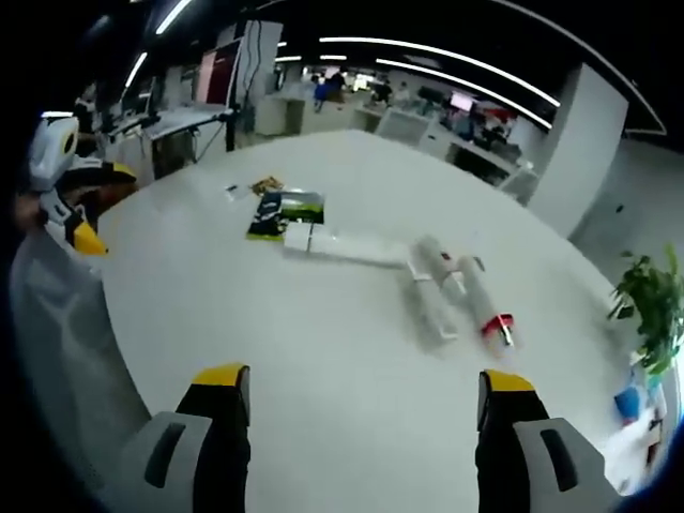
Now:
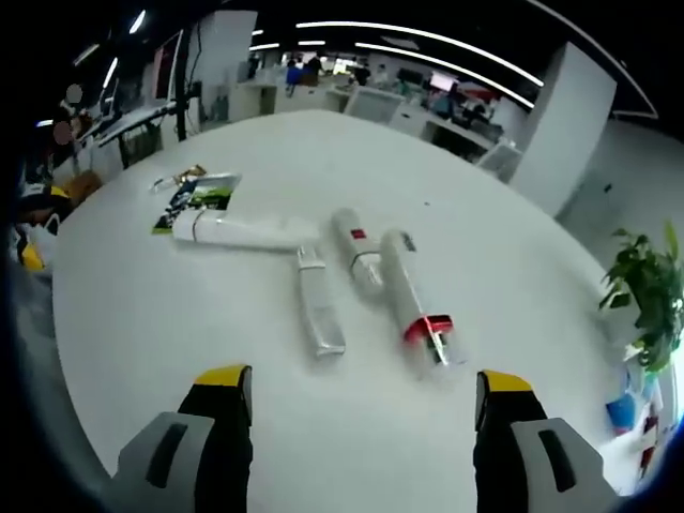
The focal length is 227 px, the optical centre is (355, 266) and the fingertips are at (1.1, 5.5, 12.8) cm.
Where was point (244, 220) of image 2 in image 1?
[354, 237]
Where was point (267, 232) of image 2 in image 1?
[376, 250]
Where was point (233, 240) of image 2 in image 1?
[348, 254]
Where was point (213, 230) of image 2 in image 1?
[329, 244]
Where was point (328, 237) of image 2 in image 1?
[416, 256]
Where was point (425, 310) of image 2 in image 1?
[498, 310]
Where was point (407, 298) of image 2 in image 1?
[484, 303]
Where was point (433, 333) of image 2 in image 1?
[504, 326]
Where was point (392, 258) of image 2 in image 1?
[469, 275]
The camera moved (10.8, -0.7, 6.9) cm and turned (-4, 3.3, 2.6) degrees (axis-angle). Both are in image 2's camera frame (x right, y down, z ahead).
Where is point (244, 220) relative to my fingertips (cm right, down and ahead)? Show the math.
Same point in image 1: (354, 237)
Lens distortion: too large to triangulate
Depth ≈ 24.0 cm
Right of the camera ≈ -13.0 cm
Down from the camera ≈ -5.5 cm
Offset = (right, down, depth) - fingertips = (-13.0, -5.5, 24.0) - (1.1, 5.5, 12.8) = (-14.1, -11.0, 11.2) cm
Would the fingertips close on that exact spot? no
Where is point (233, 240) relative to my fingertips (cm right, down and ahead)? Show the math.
Same point in image 1: (348, 254)
Lens distortion: too large to triangulate
Depth ≈ 23.0 cm
Right of the camera ≈ -13.8 cm
Down from the camera ≈ -3.0 cm
Offset = (right, down, depth) - fingertips = (-13.8, -3.0, 23.0) - (1.1, 5.5, 12.8) = (-14.9, -8.5, 10.2) cm
Would the fingertips close on that exact spot? no
